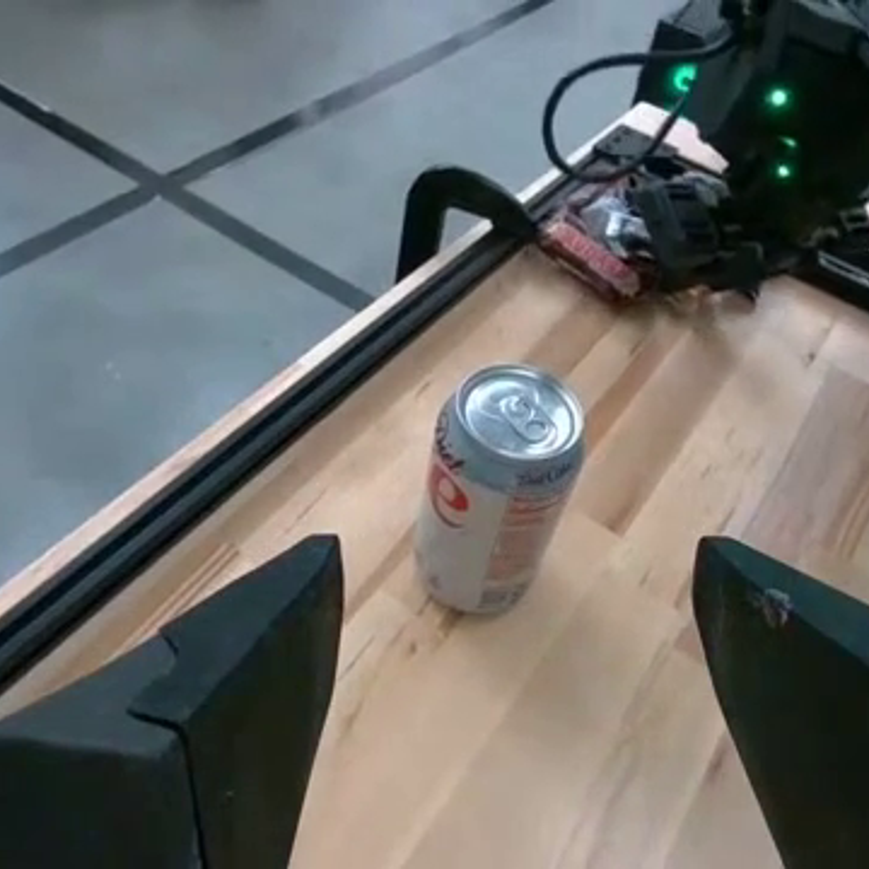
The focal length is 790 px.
The physical width of the can comes out to 6.1 cm.
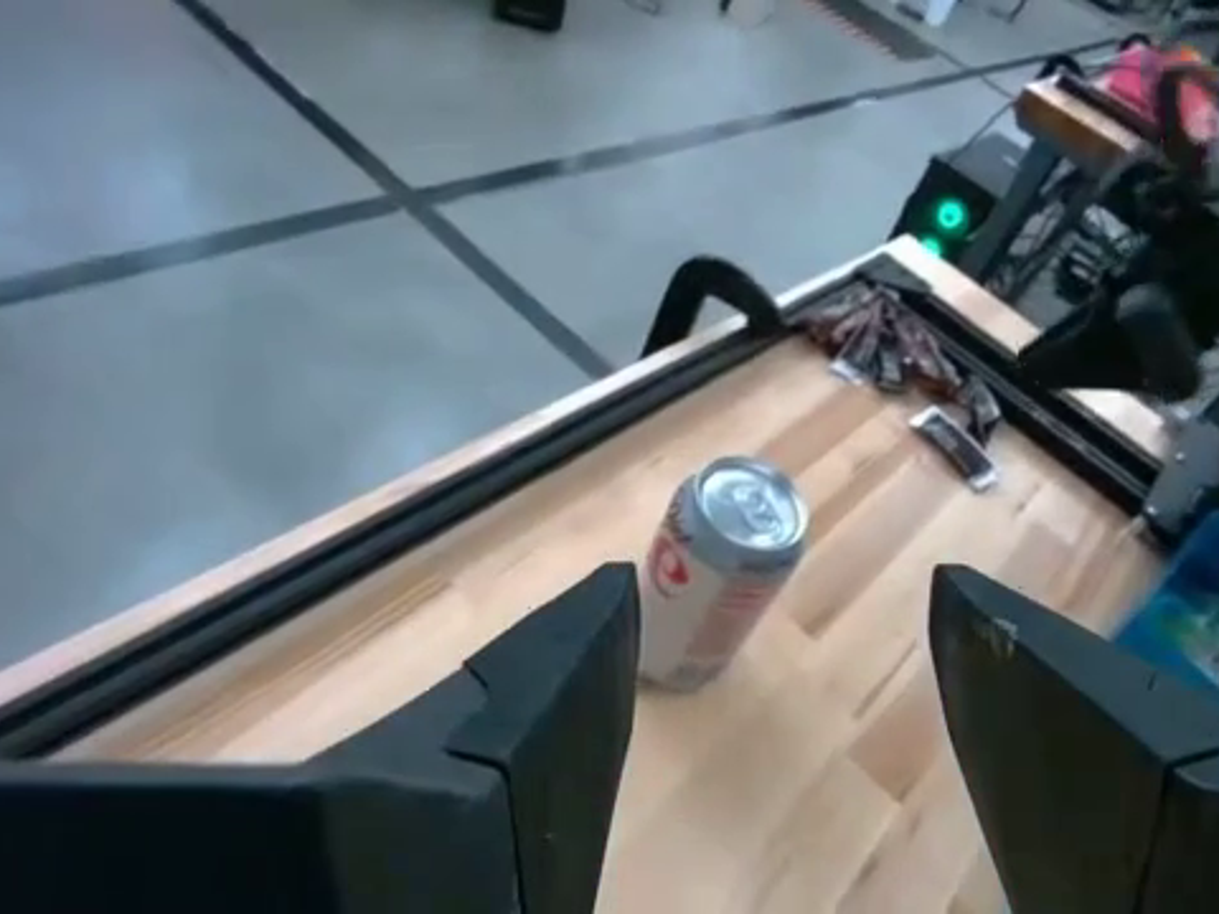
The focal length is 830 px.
The physical width of the silver drink can comes out to 6.0 cm.
